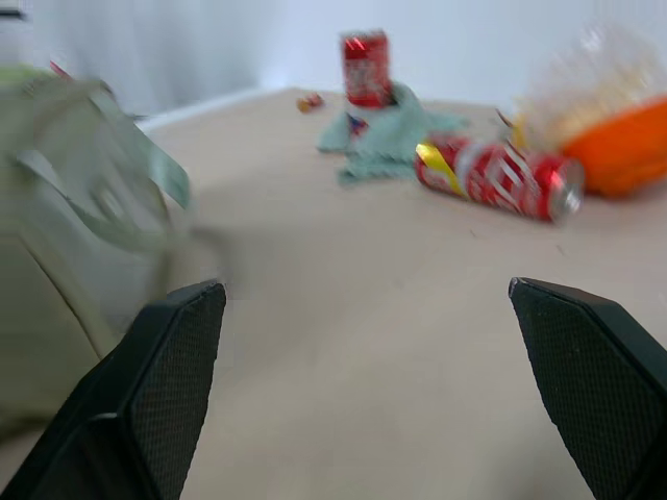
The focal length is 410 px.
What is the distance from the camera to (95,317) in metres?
0.20

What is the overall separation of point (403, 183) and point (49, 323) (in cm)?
34.5

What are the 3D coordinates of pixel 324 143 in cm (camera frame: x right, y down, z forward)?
(-0.9, -14.6, 56.2)

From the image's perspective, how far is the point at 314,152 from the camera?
0.56m

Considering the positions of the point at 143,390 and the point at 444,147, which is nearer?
the point at 143,390

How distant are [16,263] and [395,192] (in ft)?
1.09

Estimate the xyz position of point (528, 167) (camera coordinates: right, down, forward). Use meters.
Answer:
(0.158, -0.067, 0.327)

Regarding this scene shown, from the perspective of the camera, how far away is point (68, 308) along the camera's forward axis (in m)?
0.18

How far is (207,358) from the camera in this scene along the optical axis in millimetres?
88

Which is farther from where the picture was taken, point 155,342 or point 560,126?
point 560,126

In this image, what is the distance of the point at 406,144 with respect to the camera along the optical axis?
46.6cm

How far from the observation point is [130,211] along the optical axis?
0.857 feet

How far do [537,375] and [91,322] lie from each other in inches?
7.43

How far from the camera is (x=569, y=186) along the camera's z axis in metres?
0.33

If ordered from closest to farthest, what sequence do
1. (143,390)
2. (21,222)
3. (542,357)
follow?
(143,390), (542,357), (21,222)

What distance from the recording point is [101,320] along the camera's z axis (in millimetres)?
200

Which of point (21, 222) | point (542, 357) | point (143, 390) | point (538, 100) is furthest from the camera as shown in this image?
point (538, 100)

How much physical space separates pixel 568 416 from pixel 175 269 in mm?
326

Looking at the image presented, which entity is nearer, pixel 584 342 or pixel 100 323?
pixel 584 342

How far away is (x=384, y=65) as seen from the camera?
0.48m

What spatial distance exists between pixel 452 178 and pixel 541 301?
308 millimetres

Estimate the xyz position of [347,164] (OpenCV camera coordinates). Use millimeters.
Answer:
(19, -100, 477)
